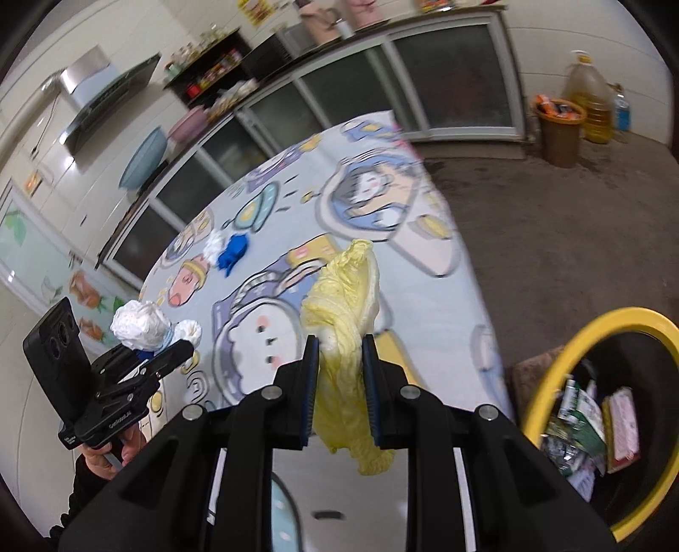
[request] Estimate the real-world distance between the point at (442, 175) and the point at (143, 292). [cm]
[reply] Taking depth into account, the point at (442, 175) and the point at (143, 292) are 132.2 cm apart.
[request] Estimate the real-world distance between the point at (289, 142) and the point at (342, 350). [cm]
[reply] Taking depth into account, the point at (289, 142) and the point at (342, 350) are 186.5 cm apart.
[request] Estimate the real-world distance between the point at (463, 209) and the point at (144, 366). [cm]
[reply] Taking depth into account, the point at (463, 209) and the point at (144, 366) are 108.6 cm apart.
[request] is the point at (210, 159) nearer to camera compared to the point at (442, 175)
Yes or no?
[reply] No
